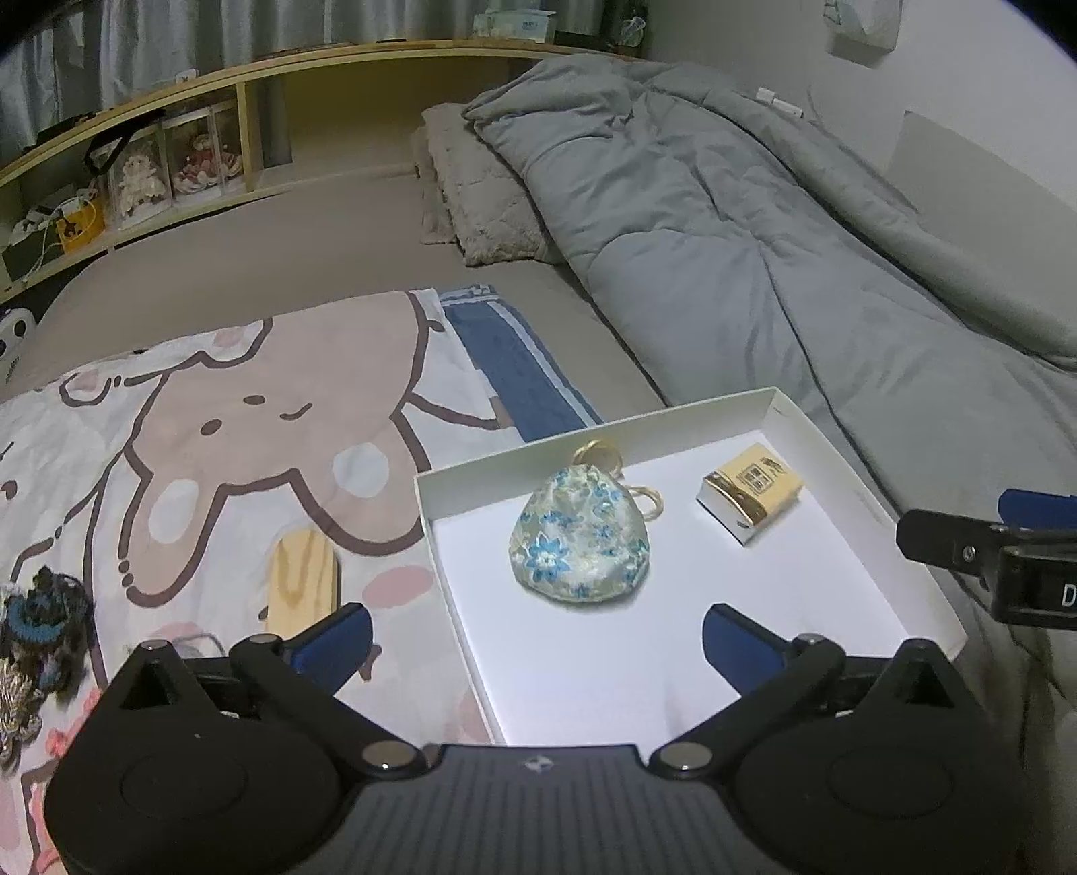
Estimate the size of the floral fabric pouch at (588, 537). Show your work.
Actual span: about 9.4 cm
Opposite edges: (540, 487), (638, 589)
Apparent span = sqrt((638 - 540)^2 + (589 - 487)^2) = 141 px
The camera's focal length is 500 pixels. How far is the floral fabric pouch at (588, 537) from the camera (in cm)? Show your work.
Distance = focal length * actual span / apparent span = 500 * 9.4 / 141 = 33.3 cm
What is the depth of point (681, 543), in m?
0.352
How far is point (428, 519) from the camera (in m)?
0.327
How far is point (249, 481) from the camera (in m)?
0.359
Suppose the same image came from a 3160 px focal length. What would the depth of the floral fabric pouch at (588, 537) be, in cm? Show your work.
Distance = focal length * actual span / apparent span = 3160 * 9.4 / 141 = 210.7 cm
